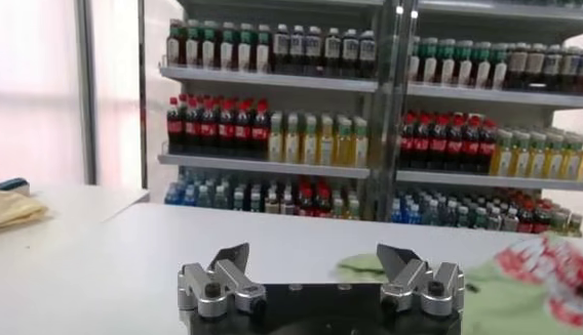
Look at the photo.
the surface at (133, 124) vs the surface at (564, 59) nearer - The surface at (564, 59).
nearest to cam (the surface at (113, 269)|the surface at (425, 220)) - The surface at (113, 269).
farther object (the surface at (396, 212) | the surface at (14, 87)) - The surface at (14, 87).
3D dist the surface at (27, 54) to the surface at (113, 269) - 2.22 m.
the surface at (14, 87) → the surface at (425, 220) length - 2.43 m.
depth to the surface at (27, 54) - 2.00 m.
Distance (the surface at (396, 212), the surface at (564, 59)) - 0.94 m.
